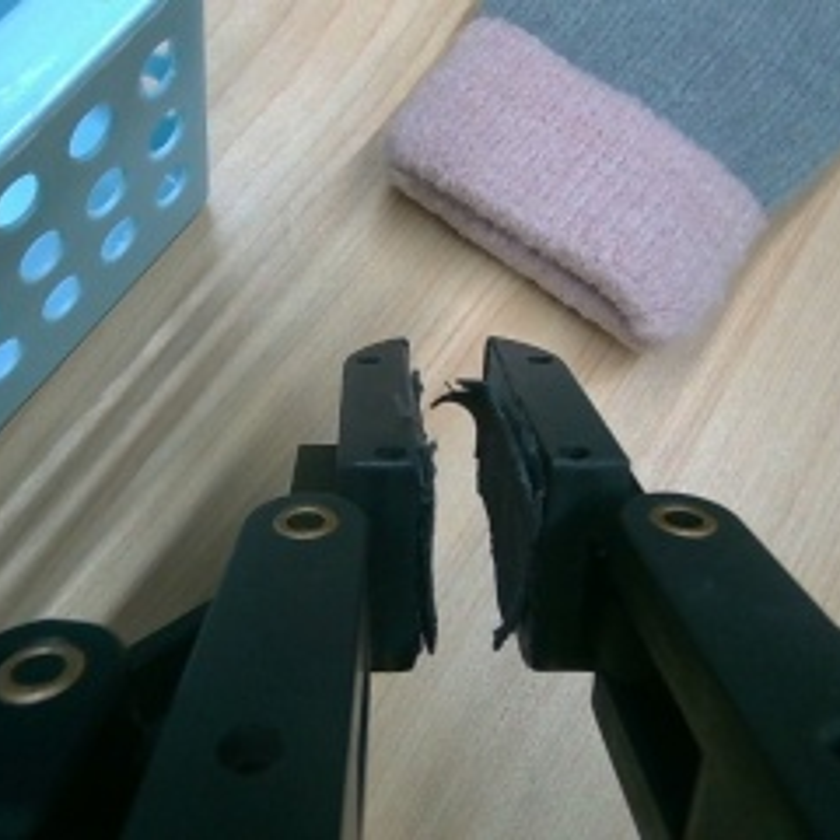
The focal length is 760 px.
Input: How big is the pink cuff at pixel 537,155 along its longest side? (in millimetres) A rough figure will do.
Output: Approx. 79 millimetres.
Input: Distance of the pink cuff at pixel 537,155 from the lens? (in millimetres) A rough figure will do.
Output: Approx. 166 millimetres.
